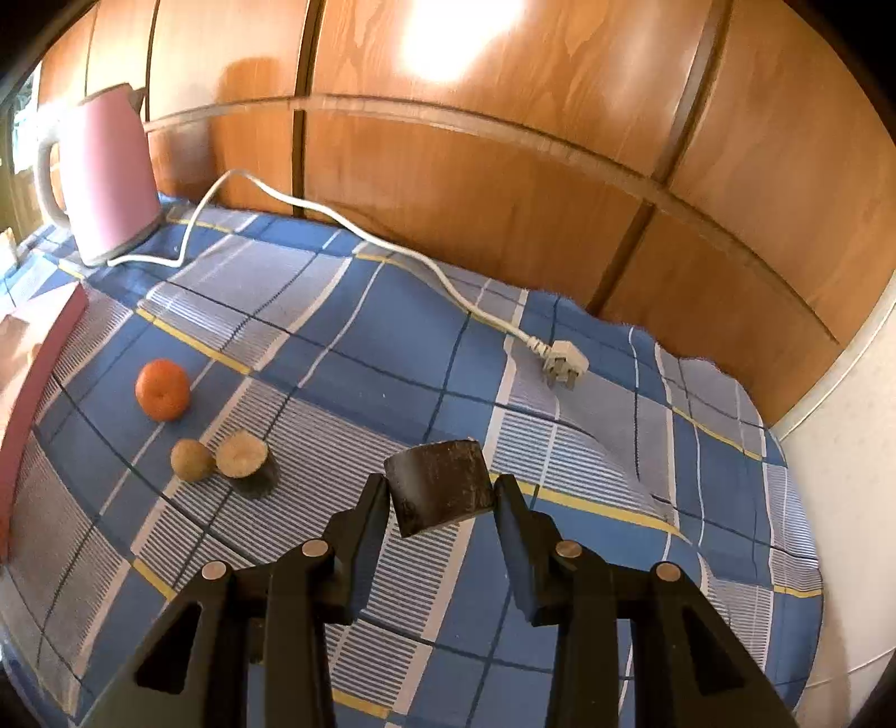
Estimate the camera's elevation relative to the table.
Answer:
The camera is 19.0cm above the table.
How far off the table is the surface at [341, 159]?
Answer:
The surface at [341, 159] is 8.2cm above the table.
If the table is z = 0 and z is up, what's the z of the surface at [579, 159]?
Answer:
The surface at [579, 159] is 15.0cm above the table.
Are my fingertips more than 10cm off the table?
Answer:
No
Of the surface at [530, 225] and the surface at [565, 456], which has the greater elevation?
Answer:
The one that's higher is the surface at [530, 225].
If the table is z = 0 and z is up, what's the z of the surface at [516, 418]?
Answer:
Measured up from the table, the surface at [516, 418] is at 1.9cm.
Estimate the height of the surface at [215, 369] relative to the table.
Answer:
Measured up from the table, the surface at [215, 369] is at 0.0cm.
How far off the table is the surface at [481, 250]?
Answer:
Relative to the table, the height of the surface at [481, 250] is 1.7cm.
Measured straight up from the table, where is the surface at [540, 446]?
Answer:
Relative to the table, the height of the surface at [540, 446] is 1.7cm.
